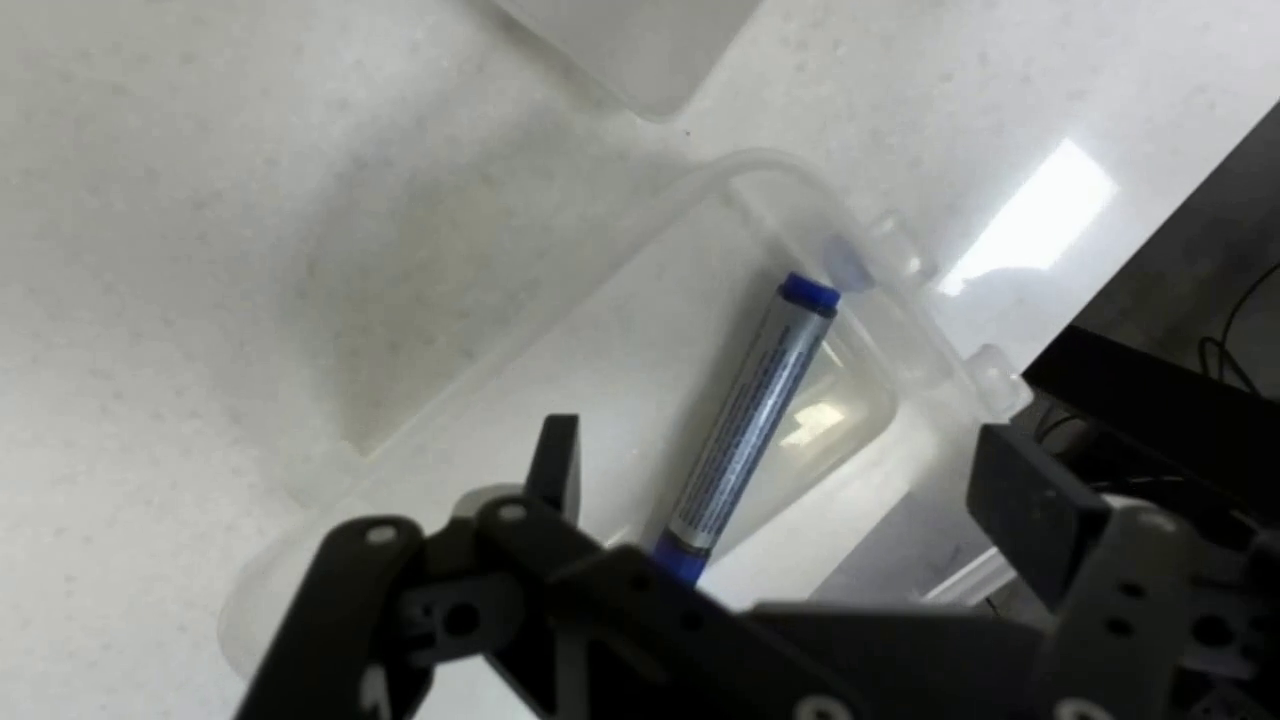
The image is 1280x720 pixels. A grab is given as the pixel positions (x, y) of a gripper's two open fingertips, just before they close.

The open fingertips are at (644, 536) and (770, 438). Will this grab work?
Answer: No

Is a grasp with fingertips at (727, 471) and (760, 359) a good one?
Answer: No

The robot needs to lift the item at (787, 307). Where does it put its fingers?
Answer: [[688, 394], [798, 438]]

